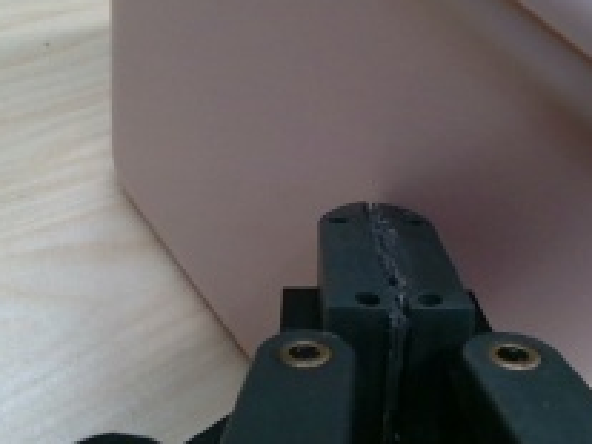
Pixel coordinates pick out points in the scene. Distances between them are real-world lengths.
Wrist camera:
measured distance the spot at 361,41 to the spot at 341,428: 6 centimetres.
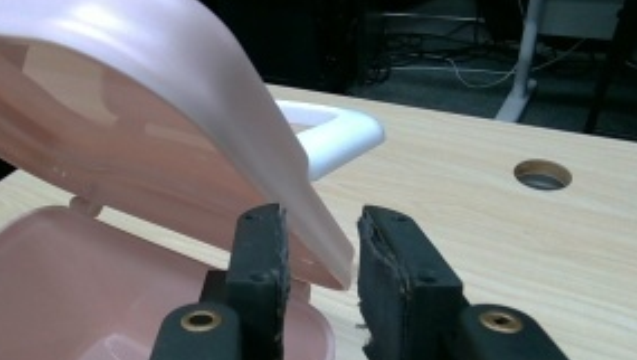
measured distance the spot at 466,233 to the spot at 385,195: 8 centimetres.
